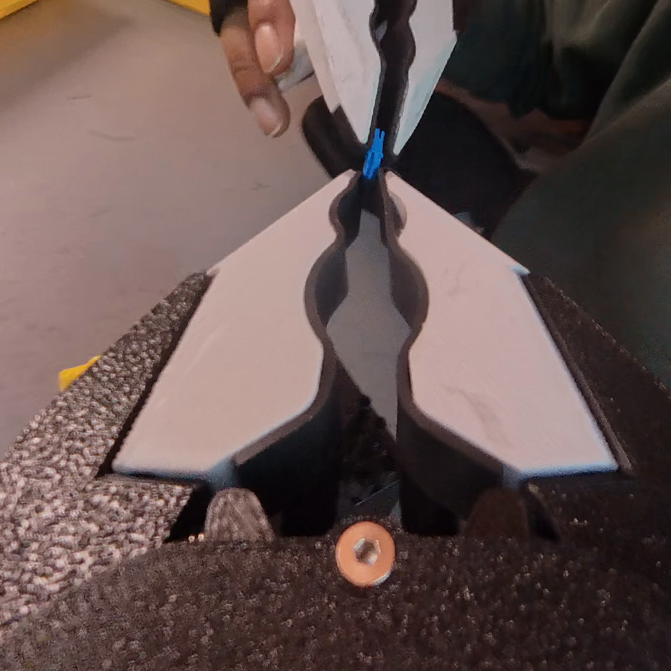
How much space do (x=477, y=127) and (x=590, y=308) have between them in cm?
22.6

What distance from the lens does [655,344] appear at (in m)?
0.23

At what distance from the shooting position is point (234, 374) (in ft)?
0.27

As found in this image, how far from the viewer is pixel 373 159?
0.469 feet

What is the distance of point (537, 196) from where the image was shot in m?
0.31

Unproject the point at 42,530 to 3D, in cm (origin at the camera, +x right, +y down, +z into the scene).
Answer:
(-3.3, 2.1, 6.6)

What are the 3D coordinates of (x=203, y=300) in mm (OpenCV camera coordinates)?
(-23, -7, 93)

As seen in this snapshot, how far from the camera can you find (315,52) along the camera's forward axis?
14.3 centimetres

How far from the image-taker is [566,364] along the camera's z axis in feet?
0.26

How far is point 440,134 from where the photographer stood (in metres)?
0.38

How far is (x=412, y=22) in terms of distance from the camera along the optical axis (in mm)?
150

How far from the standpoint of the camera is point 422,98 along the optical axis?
15.0 cm

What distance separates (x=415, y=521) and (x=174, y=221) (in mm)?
190

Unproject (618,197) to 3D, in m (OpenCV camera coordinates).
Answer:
(0.157, -0.077, 0.259)
